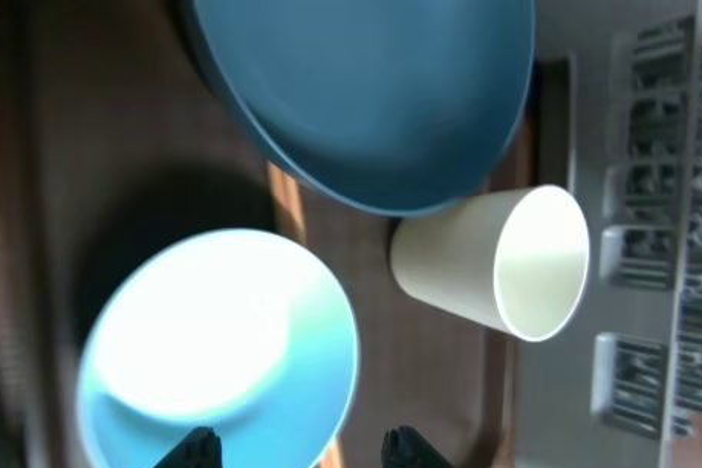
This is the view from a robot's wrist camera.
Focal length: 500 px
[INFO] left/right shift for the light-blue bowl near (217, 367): 4 cm left
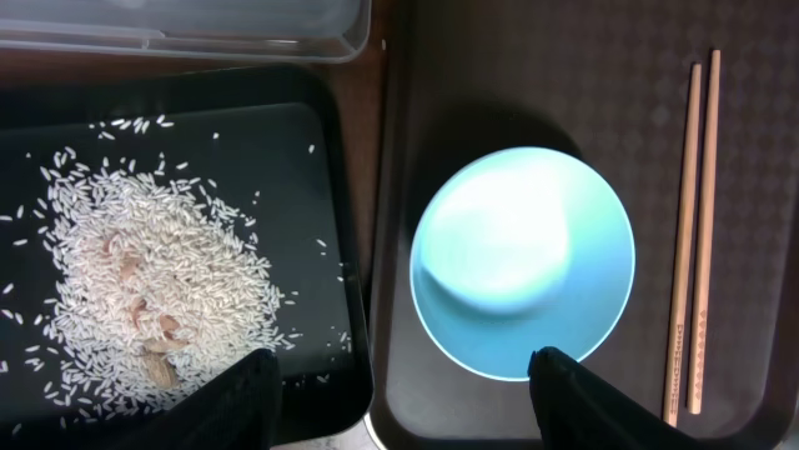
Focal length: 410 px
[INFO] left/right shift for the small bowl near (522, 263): 8 cm right
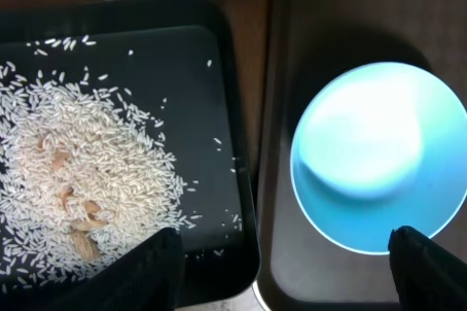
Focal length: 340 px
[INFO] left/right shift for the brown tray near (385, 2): 8 cm right
